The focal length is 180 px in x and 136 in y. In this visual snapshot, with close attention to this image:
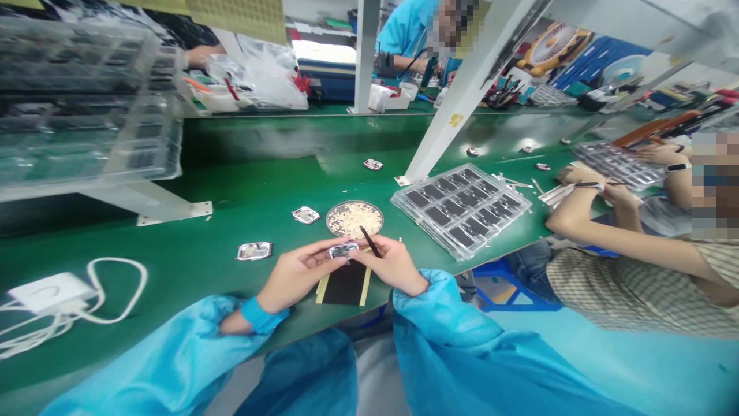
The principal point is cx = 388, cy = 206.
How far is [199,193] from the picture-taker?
1.275 ft

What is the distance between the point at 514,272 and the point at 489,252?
441 mm

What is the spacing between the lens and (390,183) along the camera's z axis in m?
0.470

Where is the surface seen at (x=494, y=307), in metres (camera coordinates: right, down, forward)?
(0.556, 0.703, 0.938)

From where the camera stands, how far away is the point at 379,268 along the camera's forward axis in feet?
0.882

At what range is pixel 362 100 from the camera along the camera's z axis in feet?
1.996

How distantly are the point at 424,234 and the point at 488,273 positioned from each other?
633mm

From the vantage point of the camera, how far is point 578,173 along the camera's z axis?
21.56 inches

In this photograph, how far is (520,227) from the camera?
46.5 centimetres

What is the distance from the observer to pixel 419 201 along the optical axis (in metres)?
0.425

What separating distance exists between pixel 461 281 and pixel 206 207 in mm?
975

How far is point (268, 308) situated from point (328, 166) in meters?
0.405

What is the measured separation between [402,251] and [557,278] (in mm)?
636

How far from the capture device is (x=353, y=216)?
381 mm

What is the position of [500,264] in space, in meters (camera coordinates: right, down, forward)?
(0.481, 0.332, 0.771)

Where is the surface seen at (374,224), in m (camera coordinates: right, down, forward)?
(-0.028, 0.051, 0.380)

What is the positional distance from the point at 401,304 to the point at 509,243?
0.328 m

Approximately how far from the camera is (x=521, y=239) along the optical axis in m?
0.453
